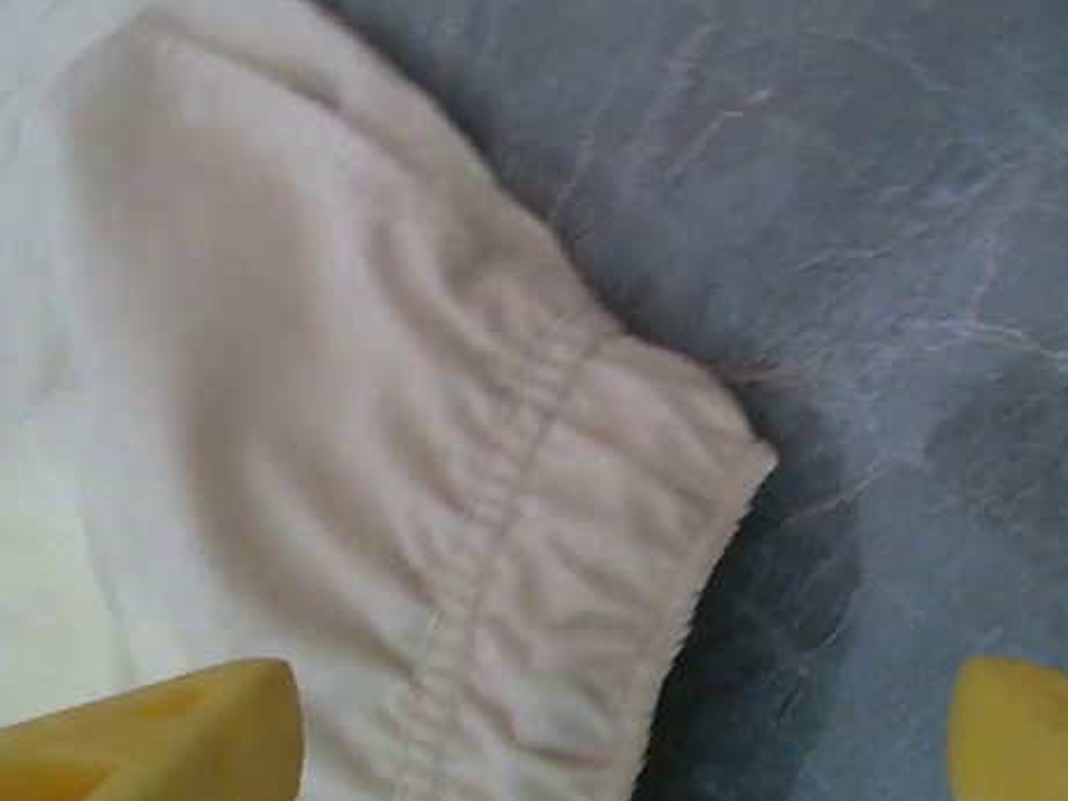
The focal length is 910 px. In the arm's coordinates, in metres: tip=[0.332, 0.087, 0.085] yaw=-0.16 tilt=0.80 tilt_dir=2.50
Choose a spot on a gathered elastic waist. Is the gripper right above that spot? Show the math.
Gathered elastic waist: pixel (474, 532)
Spot straight below the gripper: (908, 550)
Gap right in the picture ≈ -0.056 m
Gap up in the picture ≈ 0.001 m
Picture right, in the arm's axes = (cos(yaw), sin(yaw)) = (cos(-0.16), sin(-0.16)) = (0.987, -0.159)
Picture up, in the arm's axes = (-sin(yaw), cos(yaw)) = (0.159, 0.987)
Move = gap right · picture right + gap up · picture up = -0.056 · (0.987, -0.159) + 0.001 · (0.159, 0.987) = (-0.055, 0.010) m
New position = tip + move = (0.332, 0.087) + (-0.055, 0.010) = (0.277, 0.097) m
Length of the move = √((-0.055)² + 0.010²) = 0.056 m
Lined up (within 0.02 m)? 0.056 ≥ 0.02, so no
